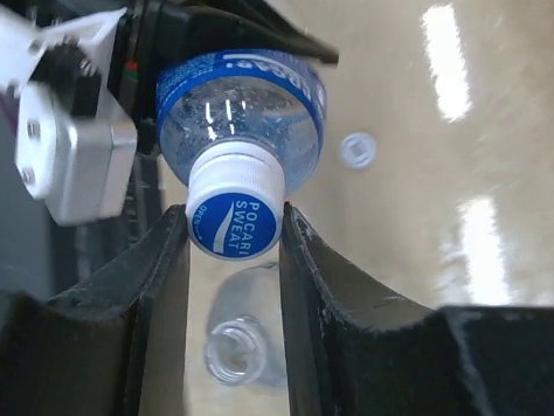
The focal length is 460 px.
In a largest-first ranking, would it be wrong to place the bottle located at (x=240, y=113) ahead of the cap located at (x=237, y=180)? no
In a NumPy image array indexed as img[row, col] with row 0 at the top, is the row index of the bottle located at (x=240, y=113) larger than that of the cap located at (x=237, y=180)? no
